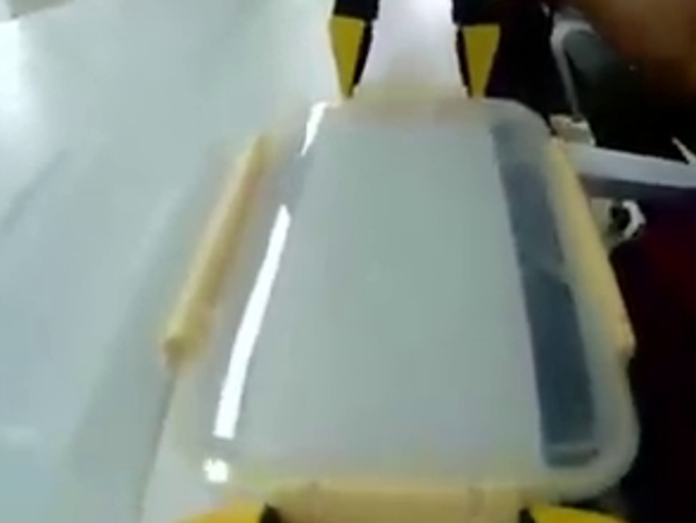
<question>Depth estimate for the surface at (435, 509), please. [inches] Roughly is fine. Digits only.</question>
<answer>4</answer>
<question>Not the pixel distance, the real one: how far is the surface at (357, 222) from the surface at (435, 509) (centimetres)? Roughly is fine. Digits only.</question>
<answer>11</answer>
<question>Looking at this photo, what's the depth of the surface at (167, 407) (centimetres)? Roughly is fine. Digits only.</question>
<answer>16</answer>
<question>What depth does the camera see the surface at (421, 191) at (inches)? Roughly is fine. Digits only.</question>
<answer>8</answer>
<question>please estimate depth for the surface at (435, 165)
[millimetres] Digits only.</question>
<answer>213</answer>
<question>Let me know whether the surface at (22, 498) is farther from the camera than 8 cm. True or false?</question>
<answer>true</answer>
